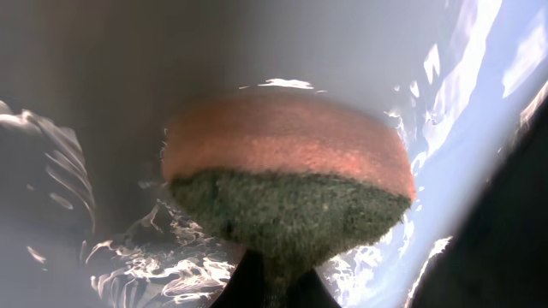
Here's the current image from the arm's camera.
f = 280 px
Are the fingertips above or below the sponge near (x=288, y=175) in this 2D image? The fingertips appear below the sponge near (x=288, y=175) in the 2D image.
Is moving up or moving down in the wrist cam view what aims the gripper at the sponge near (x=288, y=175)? The gripper should go up.
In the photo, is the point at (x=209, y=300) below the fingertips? Yes.
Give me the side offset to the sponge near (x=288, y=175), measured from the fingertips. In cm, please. Something like 0.5 cm right.
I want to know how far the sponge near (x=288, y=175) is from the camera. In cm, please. Close to 7.7 cm.
